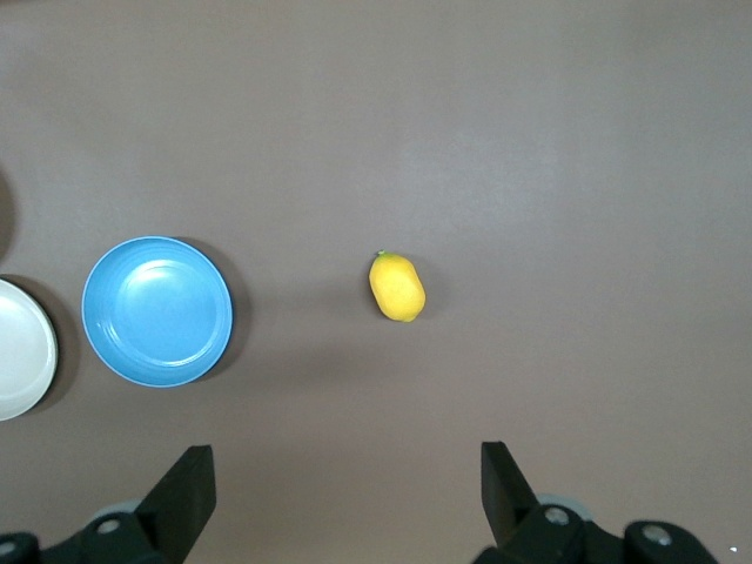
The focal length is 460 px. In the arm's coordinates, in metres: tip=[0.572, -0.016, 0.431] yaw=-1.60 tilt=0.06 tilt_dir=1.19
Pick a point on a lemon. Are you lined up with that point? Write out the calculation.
Lemon: at (397, 290)
Where the gripper would land: (384, 303)
Gap right in the picture ≈ 0.016 m
Gap up in the picture ≈ 0.016 m
Picture right, in the arm's axes = (cos(yaw), sin(yaw)) = (cos(-1.60), sin(-1.60)) = (-0.029, -1.000)
Picture up, in the arm's axes = (-sin(yaw), cos(yaw)) = (1.000, -0.029)
Move = gap right × picture right + gap up × picture up = 0.016 × (-0.029, -1.000) + 0.016 × (1.000, -0.029) = (0.016, -0.016) m
Target = tip + move = (0.572, -0.016) + (0.016, -0.016) = (0.588, -0.032) m
Length of the move = √(0.016² + (-0.016)²) = 0.023 m
Lined up (within 0.02 m)? 0.023 ≥ 0.02, so no
